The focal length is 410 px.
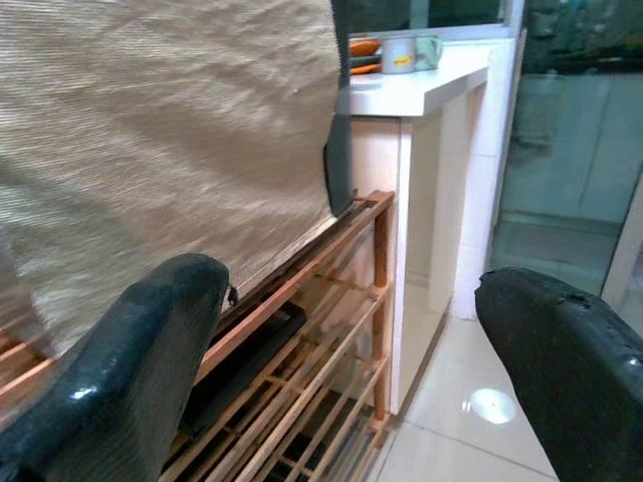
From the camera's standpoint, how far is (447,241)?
3.321 ft

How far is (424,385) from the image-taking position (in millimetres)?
1066

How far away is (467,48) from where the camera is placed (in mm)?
969

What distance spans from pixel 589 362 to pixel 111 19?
0.947 ft

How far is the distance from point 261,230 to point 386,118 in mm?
333

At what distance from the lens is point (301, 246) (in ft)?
1.598

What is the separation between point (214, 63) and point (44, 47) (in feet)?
0.380

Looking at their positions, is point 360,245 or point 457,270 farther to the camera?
point 457,270

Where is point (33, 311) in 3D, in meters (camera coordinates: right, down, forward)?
(-0.181, 0.048, 0.255)

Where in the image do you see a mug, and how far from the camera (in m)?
(407, 52), 0.904 m

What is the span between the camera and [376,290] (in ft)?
2.572

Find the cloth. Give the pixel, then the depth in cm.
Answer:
(162,141), 29.0 cm

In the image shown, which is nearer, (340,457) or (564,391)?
(564,391)

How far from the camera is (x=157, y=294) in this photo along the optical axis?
7.2cm

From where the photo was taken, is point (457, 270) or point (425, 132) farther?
point (457, 270)

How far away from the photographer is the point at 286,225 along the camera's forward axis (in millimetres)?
452

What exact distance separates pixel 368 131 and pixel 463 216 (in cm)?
56.6

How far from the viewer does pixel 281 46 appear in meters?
0.365

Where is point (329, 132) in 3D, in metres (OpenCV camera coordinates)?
(0.007, -0.122, 0.483)
